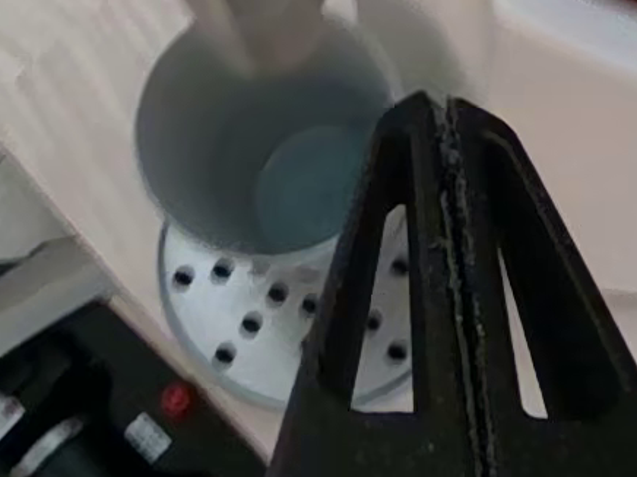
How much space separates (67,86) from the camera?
43.0cm

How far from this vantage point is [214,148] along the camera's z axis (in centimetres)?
28.5

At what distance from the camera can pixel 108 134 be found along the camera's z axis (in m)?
0.420

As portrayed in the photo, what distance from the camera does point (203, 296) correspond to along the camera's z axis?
1.137 ft

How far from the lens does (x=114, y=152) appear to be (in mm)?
418

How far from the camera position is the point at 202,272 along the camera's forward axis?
0.350 metres

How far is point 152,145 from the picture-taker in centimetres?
26.9

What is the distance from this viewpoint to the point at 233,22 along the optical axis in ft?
0.548
